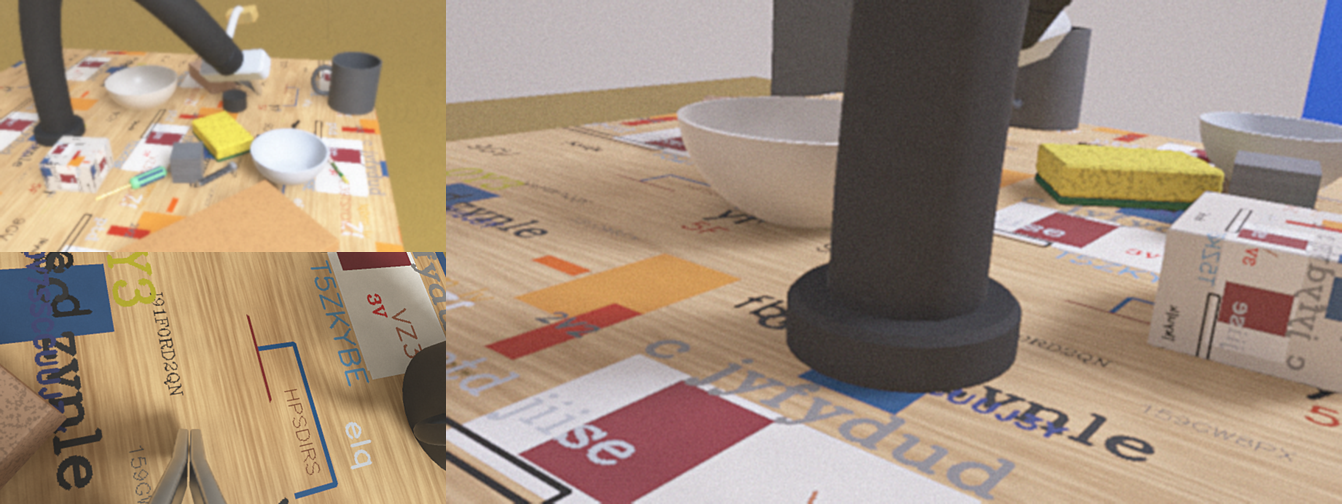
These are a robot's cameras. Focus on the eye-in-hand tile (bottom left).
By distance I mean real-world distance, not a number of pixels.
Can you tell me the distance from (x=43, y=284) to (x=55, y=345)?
0.115ft

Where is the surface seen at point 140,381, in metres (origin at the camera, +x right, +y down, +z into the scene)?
(-0.043, 0.002, 0.153)

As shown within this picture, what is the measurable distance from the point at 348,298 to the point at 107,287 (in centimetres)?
15.5

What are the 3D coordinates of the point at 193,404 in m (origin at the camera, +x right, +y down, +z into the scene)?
(-0.016, 0.014, 0.159)

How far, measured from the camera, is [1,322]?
0.137m

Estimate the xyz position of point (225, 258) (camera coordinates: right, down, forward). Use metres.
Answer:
(0.001, -0.075, 0.188)

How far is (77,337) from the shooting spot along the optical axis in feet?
0.484

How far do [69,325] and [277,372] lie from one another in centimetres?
11.8

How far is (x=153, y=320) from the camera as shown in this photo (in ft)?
0.534

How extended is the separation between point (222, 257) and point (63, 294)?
0.318 ft

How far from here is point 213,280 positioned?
0.595ft

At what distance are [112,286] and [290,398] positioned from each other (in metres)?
0.119

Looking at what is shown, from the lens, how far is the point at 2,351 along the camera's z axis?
0.441 ft

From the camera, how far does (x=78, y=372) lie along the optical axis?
0.144m

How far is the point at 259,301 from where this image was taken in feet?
0.617

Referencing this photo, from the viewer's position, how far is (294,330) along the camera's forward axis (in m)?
0.191

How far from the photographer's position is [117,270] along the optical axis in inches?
6.43
